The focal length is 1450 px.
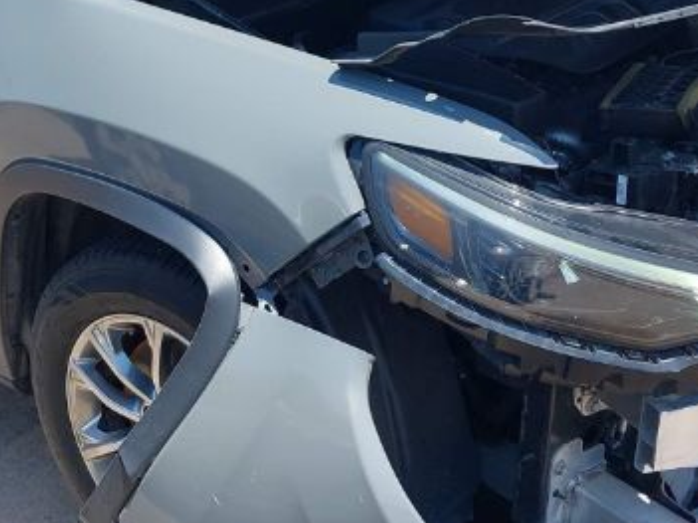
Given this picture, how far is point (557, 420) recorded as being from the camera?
2412 mm

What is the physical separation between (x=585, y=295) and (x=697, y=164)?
0.53m

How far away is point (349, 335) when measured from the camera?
95.5 inches

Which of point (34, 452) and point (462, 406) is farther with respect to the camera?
point (34, 452)

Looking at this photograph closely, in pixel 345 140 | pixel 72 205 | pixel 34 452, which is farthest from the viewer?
pixel 34 452

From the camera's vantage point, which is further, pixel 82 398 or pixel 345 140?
pixel 82 398

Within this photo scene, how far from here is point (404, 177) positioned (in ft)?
7.56

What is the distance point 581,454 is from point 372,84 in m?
0.70

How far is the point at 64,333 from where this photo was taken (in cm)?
291

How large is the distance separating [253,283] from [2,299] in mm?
874

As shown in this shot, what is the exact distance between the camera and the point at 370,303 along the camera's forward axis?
2.46 m

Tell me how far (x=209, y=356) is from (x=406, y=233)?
1.32 ft

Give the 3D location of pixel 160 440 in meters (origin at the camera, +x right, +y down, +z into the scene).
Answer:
(-0.32, 0.30, 2.46)

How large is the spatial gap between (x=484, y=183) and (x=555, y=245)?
16cm

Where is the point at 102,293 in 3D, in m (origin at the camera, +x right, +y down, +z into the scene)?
(-0.47, 0.06, 2.77)

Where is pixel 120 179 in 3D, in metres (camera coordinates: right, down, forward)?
(-0.42, -0.15, 2.65)

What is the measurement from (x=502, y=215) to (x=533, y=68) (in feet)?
2.08

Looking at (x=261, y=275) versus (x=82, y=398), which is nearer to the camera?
(x=261, y=275)

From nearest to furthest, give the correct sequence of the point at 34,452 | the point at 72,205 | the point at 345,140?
the point at 345,140
the point at 72,205
the point at 34,452

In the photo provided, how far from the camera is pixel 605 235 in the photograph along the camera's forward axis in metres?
2.30

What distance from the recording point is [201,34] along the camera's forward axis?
8.48ft

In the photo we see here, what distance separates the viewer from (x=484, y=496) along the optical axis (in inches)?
103

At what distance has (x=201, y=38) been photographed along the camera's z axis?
8.46 ft
